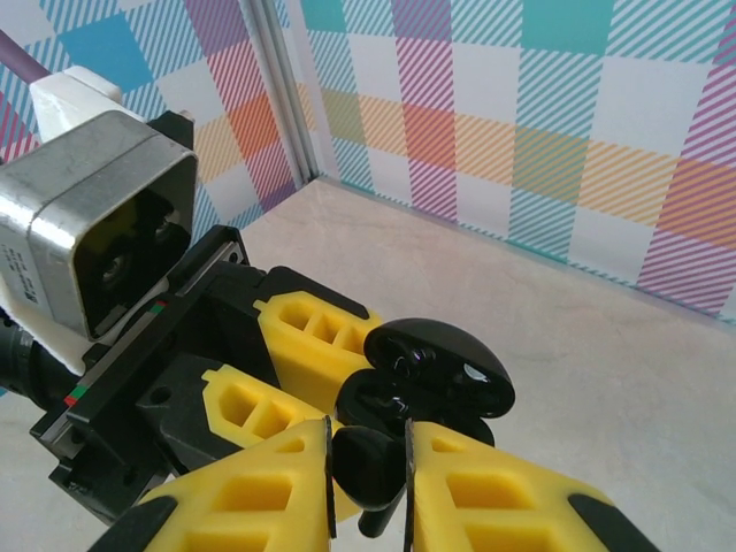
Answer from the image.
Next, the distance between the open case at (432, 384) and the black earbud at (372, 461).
Approximately 0.056 m.
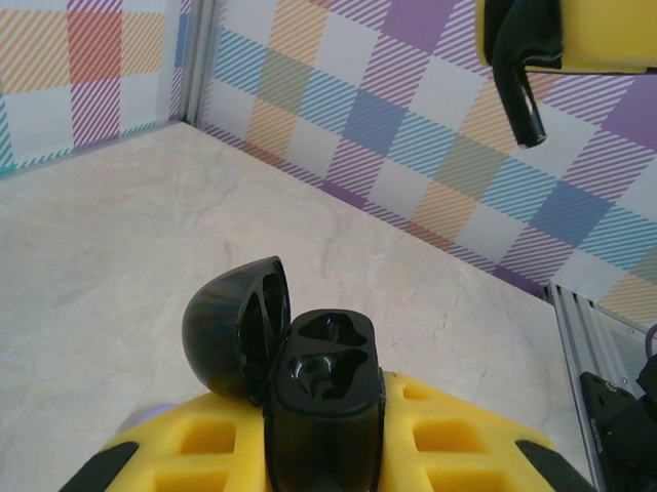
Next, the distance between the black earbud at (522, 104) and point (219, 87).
Approximately 0.757 m.
